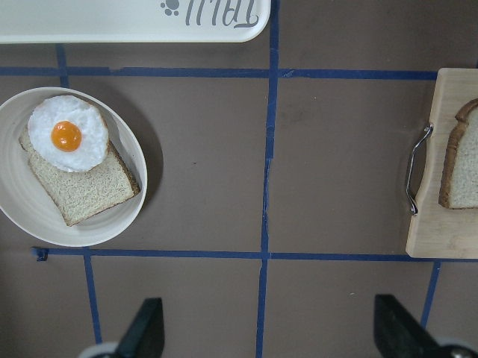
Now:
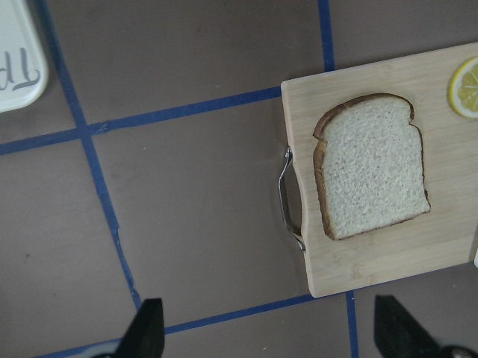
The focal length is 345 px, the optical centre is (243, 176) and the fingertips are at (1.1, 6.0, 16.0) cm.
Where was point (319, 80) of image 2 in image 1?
[473, 72]
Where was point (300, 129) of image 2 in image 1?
[446, 109]
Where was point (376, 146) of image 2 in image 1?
out of view
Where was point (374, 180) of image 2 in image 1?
out of view
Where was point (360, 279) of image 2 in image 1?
[454, 250]
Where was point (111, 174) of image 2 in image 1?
[282, 113]
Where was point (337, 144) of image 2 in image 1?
[475, 128]
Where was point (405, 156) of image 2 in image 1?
out of view
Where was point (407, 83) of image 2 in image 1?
out of view
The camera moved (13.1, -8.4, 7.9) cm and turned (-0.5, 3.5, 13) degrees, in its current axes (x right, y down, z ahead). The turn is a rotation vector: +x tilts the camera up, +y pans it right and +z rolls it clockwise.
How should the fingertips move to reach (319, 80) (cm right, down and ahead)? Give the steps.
In image 1: (473, 72)
Lens distortion: small
Corrected for the turn = (473, 72) rotated by (0.5, -3.5, -13) degrees = (416, 27)
Disparity in x = 416 − 319 = 97 px
Pixels from centre = 416 − 243 = 173 px
Depth = (focal length × move right − pixels from centre × move ahead) ÷ disparity = (345 × 13.1 − 173 × 7.9) ÷ 97 = (4519.5 − 1366.7) ÷ 97 = 3152.8 ÷ 97 = 32.5 cm
Right of the camera = (x − centre x) × depth ÷ focal length = (319 − 243) × 32.5 ÷ 345 = 7.2 cm
Down from the camera = (y − centre y) × depth ÷ focal length = (80 − 176) × 32.5 ÷ 345 = -9.0 cm
From the fingertips = (right, down, depth) − fingertips = (7.2, -9.0, 32.5) − (1.1, 6.0, 16.0) = (6.1, -15.0, 16.5) cm
Is that point where the fingertips would close? no
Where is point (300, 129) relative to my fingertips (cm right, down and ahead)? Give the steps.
In image 1: (446, 109)
Lens distortion: small
Corrected for the turn = (446, 109) rotated by (0.5, -3.5, -13) degrees = (399, 68)
Disparity in x = 399 − 300 = 99 px
Pixels from centre = 399 − 243 = 156 px
Depth = (focal length × move right − pixels from centre × move ahead) ÷ disparity = (345 × 13.1 − 156 × 7.9) ÷ 99 = (4519.5 − 1232.4) ÷ 99 = 3287.1 ÷ 99 = 33.2 cm
Right of the camera = (x − centre x) × depth ÷ focal length = (300 − 243) × 33.2 ÷ 345 = 5.5 cm
Down from the camera = (y − centre y) × depth ÷ focal length = (129 − 176) × 33.2 ÷ 345 = -4.5 cm
From the fingertips = (right, down, depth) − fingertips = (5.5, -4.5, 33.2) − (1.1, 6.0, 16.0) = (4.4, -10.5, 17.2) cm
Is that point where the fingertips would close? no
